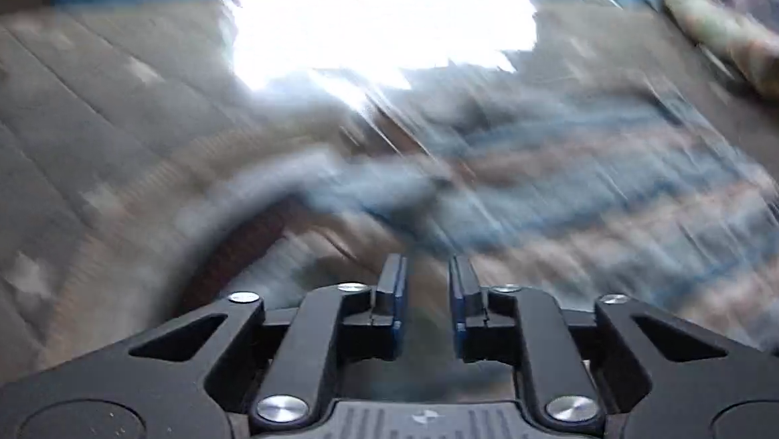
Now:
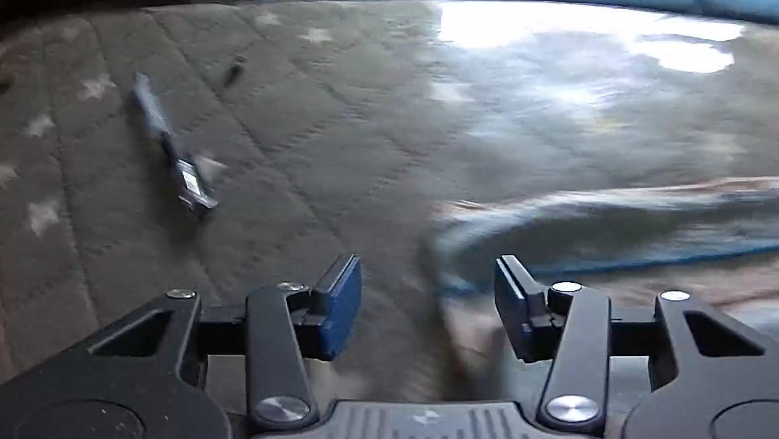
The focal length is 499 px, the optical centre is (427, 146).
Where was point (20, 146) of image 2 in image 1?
out of view
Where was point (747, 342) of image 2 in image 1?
on the gripper
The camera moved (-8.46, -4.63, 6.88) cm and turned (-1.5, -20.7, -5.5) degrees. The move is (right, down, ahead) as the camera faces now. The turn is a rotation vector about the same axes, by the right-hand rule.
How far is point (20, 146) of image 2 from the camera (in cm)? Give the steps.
In image 1: out of view, so can't triangulate
Depth ≈ 24.4 cm
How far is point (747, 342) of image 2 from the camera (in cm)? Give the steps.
In image 1: it moves with the camera, so can't triangulate
Depth ≈ 7.2 cm
